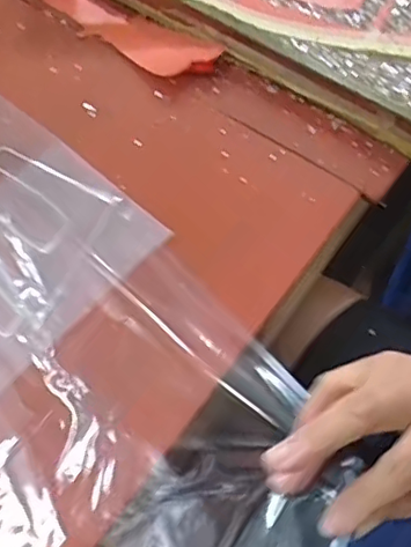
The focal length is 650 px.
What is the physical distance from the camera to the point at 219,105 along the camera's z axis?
0.607 meters

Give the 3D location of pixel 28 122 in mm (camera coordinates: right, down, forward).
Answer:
(-160, -138, 598)

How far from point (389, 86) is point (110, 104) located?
10.40 inches

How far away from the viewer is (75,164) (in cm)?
57.4

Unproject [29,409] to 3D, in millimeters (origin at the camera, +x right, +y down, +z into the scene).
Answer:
(-123, 96, 476)

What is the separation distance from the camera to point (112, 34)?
651 mm

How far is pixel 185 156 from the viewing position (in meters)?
0.585

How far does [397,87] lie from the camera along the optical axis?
1.965 ft

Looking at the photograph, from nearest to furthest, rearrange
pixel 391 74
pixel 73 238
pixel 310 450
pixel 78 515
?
pixel 310 450
pixel 78 515
pixel 73 238
pixel 391 74

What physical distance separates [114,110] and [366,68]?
9.63 inches

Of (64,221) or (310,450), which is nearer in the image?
(310,450)

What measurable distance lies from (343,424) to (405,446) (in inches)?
1.17

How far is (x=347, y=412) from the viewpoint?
29.1 centimetres

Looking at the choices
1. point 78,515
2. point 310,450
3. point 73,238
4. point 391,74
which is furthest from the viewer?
point 391,74

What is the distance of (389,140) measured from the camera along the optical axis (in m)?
0.574

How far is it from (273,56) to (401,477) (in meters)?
0.432

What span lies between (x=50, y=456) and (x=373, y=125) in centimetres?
38.1

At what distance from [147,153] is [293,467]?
376mm

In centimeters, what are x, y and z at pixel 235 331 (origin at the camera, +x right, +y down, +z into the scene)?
(1.9, 3.5, 40.1)

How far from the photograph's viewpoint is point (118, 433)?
17.61 inches

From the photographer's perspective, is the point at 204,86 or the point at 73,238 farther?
the point at 204,86

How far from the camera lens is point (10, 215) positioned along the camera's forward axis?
554 mm
